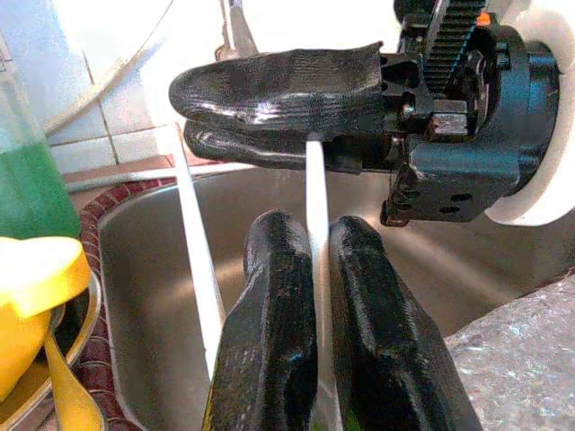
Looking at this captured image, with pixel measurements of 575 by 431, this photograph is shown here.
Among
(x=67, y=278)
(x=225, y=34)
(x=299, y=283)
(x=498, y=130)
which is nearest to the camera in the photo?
(x=299, y=283)

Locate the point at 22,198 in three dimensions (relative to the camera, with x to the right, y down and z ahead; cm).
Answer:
(-19.6, -1.2, 26.3)

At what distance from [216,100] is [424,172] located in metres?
0.067

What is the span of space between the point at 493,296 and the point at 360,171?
37.1 centimetres

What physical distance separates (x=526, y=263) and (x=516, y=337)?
0.896 feet

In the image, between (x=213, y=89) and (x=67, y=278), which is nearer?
(x=213, y=89)

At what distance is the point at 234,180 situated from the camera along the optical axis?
44.5 centimetres

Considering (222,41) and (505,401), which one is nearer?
(505,401)

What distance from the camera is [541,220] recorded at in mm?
106

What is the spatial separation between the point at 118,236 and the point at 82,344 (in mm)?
216

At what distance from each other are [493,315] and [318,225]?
124 mm

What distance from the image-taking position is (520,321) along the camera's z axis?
170mm

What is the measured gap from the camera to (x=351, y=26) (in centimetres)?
54.9

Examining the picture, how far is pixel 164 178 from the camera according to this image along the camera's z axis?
0.411 meters

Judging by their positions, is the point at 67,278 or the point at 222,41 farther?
the point at 222,41

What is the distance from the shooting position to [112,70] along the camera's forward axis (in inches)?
16.14

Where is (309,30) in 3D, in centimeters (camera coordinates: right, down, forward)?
(2.5, -26.4, 51.8)

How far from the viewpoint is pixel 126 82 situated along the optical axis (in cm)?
42.8

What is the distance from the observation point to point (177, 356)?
374mm

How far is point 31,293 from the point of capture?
0.158 m

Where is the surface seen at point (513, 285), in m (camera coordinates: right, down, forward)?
(0.247, 0.079, 0.405)

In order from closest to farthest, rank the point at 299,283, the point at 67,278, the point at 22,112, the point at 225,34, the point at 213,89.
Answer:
the point at 299,283 → the point at 213,89 → the point at 67,278 → the point at 22,112 → the point at 225,34

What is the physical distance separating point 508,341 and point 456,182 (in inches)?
4.05
